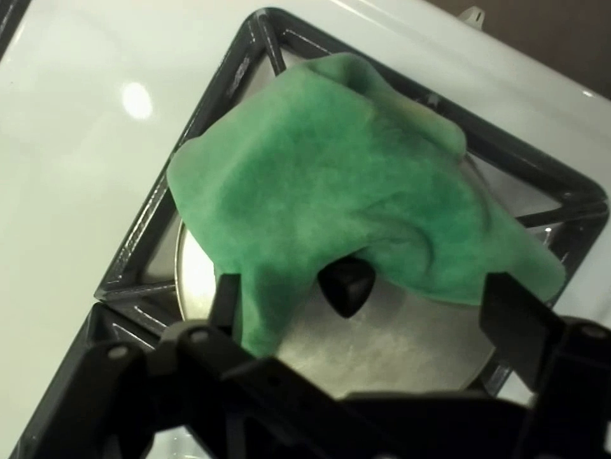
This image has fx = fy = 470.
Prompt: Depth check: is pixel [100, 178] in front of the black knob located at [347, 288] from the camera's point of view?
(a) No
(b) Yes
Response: a

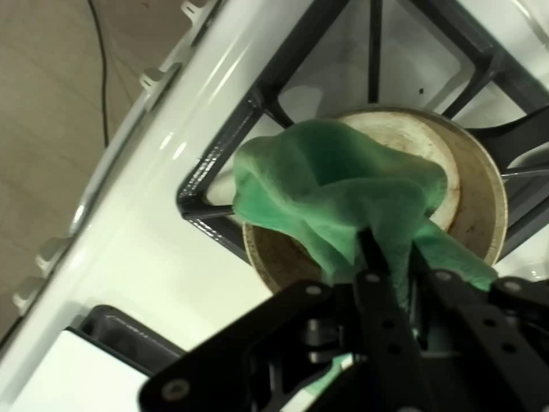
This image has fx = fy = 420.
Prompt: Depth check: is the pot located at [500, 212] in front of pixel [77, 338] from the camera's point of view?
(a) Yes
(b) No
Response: a

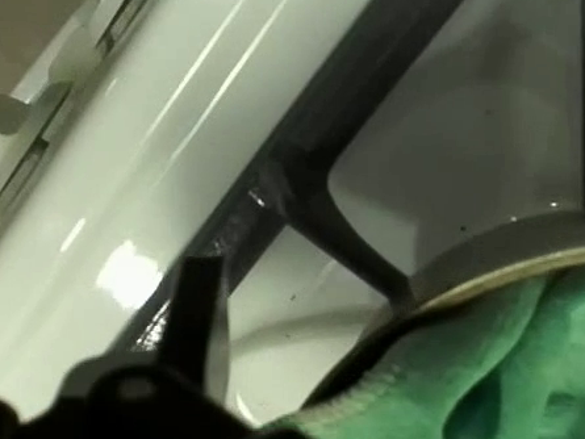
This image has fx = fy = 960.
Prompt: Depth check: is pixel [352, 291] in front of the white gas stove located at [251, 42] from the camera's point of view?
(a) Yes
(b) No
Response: b

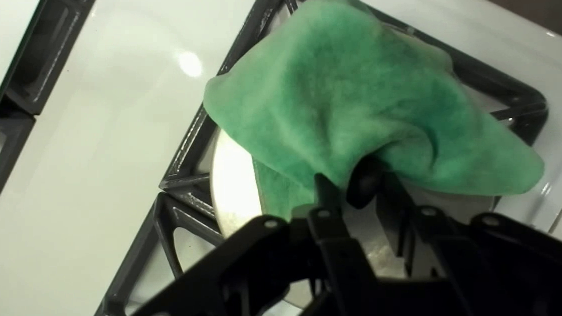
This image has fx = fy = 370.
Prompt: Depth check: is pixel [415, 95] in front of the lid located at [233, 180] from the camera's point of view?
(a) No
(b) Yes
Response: b

